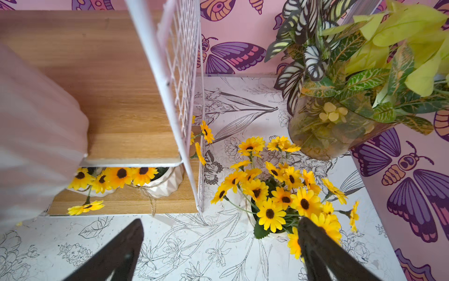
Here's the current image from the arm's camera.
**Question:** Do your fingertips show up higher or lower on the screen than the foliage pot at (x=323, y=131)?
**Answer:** In the photo, the fingertips appear lower than the foliage pot at (x=323, y=131).

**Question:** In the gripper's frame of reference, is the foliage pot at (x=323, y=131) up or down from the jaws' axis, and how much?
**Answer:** You'd move 0.05 m down.

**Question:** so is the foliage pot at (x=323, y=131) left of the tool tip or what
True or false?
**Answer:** False

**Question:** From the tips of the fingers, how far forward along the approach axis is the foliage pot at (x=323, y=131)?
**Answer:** I'd say 0.24 m.

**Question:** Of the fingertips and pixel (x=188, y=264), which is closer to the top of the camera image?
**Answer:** The fingertips are closer to the top edge than pixel (x=188, y=264).

